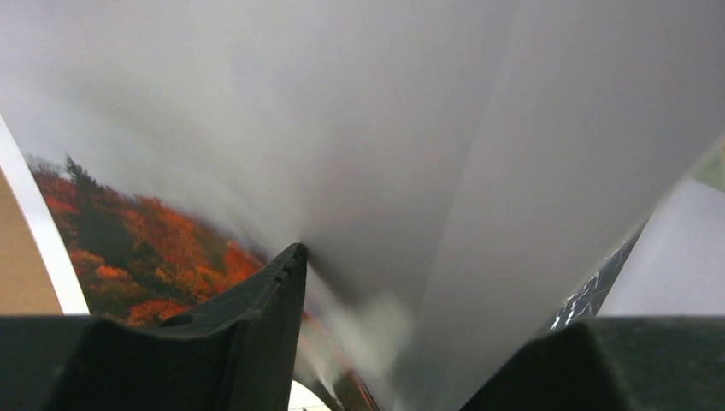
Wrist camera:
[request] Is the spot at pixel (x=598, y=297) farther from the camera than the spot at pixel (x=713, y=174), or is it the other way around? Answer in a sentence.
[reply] My answer is the spot at pixel (x=598, y=297).
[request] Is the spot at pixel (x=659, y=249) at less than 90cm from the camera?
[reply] yes
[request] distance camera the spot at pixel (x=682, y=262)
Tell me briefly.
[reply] Close to 60.3cm.
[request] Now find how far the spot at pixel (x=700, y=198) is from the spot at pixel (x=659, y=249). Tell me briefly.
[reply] Close to 10.3cm.
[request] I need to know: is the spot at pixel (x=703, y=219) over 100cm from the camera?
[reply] no
